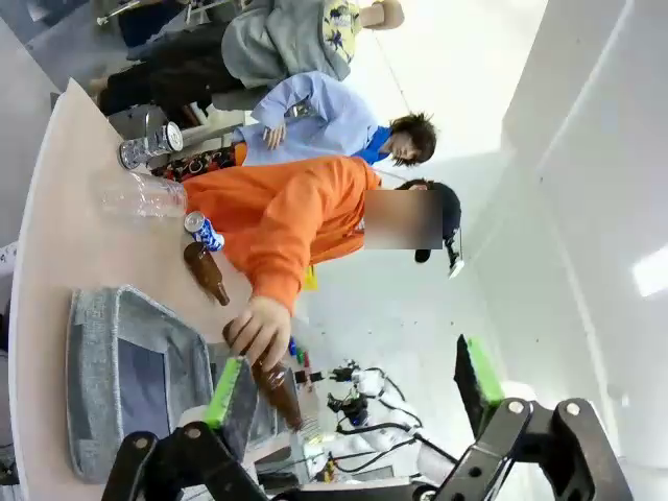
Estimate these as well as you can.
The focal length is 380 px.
Q1. is point (130, 415) closer than 1 m to the camera
Options: Yes | No
A1. Yes

Q2. Checking: how far is the blue can at pixel (204, 230) from point (243, 38)?
Options: 1.8 m | 0.3 m | 0.9 m | 0.5 m
A2. 0.9 m

Q3. Work out how far the blue can at pixel (204, 230) is from the camera's viewpoint.
Options: 1.8 m | 0.8 m | 3.8 m
A3. 0.8 m

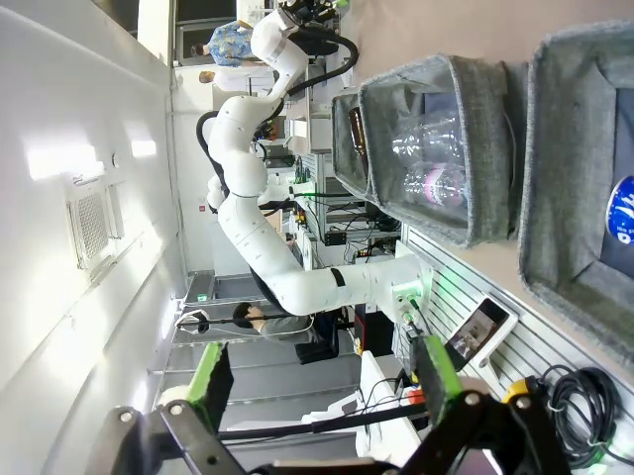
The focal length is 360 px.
Q4. is point (69, 333) closer than 4 m to the camera
Options: No | Yes
A4. Yes

Q5. Checking: how far is point (99, 332) from point (217, 272)?
Options: 2.0 m | 3.6 m
A5. 3.6 m

Q6. Work out how far point (198, 44) is from the camera's viewpoint.
Options: 2.8 m | 4.9 m
A6. 4.9 m

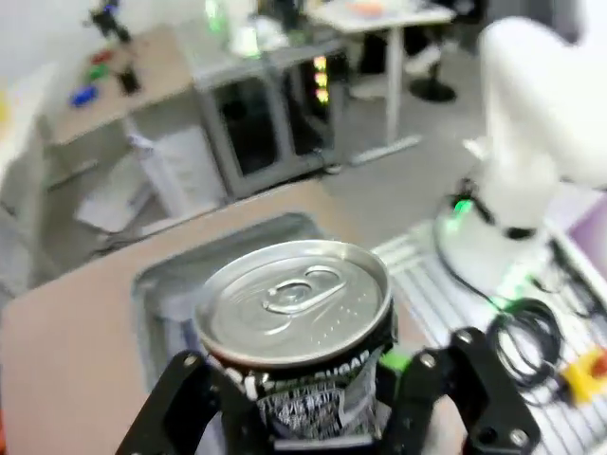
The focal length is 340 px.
Q7. is point (460, 225) closer than 1 m to the camera
Options: Yes | No
A7. Yes

Q8. Checking: how far is the black metal drink can at pixel (296, 327) from point (251, 45)?
Options: 2.2 m | 1.4 m
A8. 1.4 m

Q9. Work out how far point (364, 133) is from the camera's viewpoint.
Options: 2.0 m | 1.3 m
A9. 2.0 m

